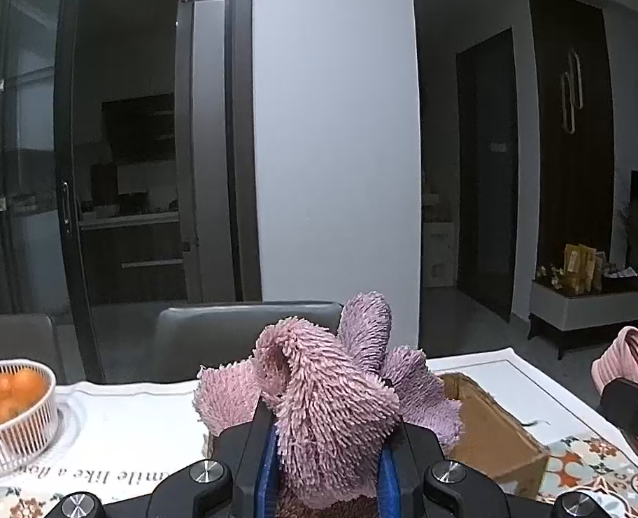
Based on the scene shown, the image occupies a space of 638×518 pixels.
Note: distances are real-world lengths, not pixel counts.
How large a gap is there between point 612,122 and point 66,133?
313.5 centimetres

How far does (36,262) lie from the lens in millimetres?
1507

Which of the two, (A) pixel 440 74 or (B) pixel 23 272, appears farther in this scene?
(A) pixel 440 74

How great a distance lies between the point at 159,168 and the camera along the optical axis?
3.41 m

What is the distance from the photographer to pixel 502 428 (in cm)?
30.7

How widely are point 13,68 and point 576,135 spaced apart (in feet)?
10.04

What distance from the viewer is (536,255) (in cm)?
247.2

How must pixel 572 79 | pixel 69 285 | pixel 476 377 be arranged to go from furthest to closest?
pixel 572 79
pixel 69 285
pixel 476 377

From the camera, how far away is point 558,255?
97.20 inches

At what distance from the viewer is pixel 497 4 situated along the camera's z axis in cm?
253.4

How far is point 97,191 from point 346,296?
2835 mm

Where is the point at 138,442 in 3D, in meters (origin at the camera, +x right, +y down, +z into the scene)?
(-0.249, 0.248, 0.516)

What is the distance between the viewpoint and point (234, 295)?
5.292ft

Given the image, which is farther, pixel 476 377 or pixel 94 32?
pixel 94 32

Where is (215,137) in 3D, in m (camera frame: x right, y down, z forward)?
(-0.383, -0.455, 1.529)

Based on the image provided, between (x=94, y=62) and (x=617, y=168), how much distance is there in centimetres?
400.1

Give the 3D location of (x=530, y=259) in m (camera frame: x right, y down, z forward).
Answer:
(1.376, -0.008, 2.568)

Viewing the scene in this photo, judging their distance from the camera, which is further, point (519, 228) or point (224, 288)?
point (519, 228)

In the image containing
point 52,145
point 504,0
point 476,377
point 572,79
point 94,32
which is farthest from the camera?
point 94,32

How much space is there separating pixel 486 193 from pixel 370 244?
2.04 metres

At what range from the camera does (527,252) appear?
2.58 m

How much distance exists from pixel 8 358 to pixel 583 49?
323.6 cm

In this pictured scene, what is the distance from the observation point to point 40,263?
1512mm
